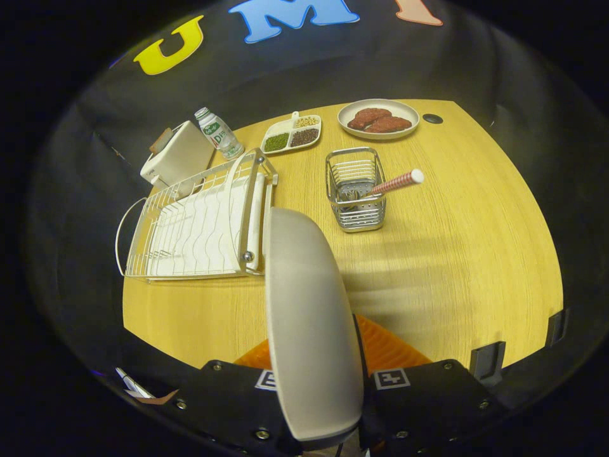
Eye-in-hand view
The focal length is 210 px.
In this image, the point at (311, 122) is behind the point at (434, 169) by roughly 0.167 metres.
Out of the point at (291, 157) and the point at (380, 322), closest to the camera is the point at (380, 322).
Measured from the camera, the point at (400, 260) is 0.275 metres away.
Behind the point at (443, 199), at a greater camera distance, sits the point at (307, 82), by 0.225 metres.
